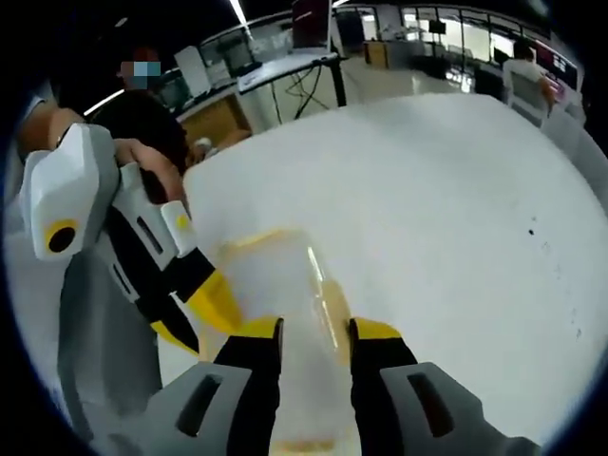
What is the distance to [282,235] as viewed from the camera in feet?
0.861

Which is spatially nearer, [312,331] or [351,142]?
[312,331]

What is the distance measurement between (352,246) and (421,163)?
191 millimetres

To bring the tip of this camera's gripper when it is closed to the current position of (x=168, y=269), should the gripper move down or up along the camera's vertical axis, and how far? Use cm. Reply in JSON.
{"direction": "up", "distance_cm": 3.3}

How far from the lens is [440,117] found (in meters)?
0.364

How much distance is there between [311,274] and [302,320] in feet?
0.176

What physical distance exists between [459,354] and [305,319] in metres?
0.169

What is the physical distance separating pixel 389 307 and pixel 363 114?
1.413 feet

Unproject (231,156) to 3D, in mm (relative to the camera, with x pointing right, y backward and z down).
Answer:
(-195, -437, -181)

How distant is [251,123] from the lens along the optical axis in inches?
76.71

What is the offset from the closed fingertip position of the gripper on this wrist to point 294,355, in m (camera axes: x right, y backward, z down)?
(-0.029, -0.047, 0.070)

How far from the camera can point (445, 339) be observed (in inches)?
5.72

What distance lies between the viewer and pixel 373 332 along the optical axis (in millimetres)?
88

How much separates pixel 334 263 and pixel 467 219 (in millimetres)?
188

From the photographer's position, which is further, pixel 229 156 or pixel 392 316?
pixel 229 156

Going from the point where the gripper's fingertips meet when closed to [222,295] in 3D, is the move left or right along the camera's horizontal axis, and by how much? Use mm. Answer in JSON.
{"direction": "left", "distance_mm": 64}

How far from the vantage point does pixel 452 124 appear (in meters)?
0.337

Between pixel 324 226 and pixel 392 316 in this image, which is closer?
pixel 392 316

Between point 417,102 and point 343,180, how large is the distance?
1.326ft

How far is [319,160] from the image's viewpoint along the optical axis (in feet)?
1.109

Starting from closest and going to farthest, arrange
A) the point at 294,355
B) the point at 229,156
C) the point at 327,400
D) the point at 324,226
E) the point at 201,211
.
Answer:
1. the point at 327,400
2. the point at 294,355
3. the point at 324,226
4. the point at 201,211
5. the point at 229,156

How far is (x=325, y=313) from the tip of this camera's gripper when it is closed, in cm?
7.4

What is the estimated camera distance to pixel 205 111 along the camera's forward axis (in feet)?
4.369

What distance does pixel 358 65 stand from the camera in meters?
3.403

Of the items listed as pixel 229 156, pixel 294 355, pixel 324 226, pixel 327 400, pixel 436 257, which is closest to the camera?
pixel 327 400

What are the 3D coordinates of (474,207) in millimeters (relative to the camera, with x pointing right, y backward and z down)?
(229, -215, -33)

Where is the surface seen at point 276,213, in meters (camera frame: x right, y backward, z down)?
(-0.051, -0.287, -0.026)
